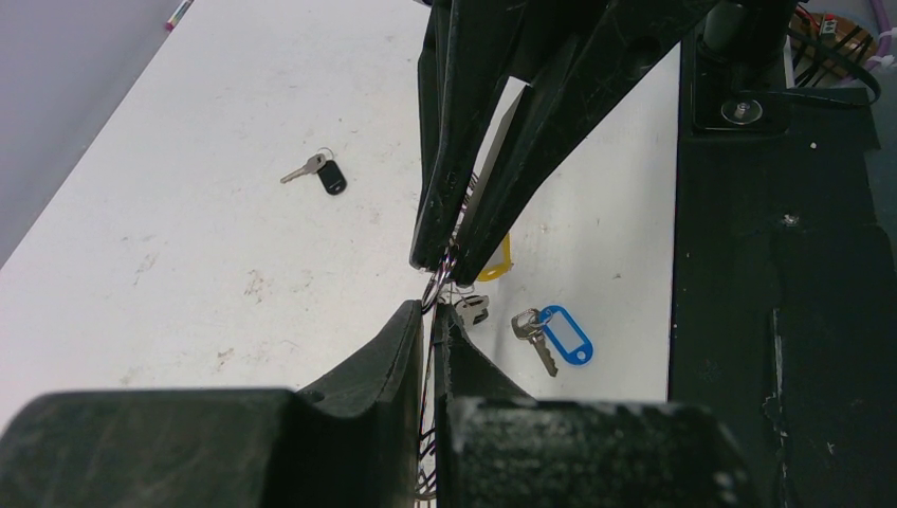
Question: If I drag the black-tagged key located at x=331, y=177 straight away from the blue-tagged key located at x=568, y=338, which way does it move in the image, right or left?
Answer: Left.

Question: If someone named the wrong side of the black-tagged key located at x=331, y=177 for the blue-tagged key located at x=568, y=338 from the camera's view, which side would the error say: right or left?
Answer: Left.

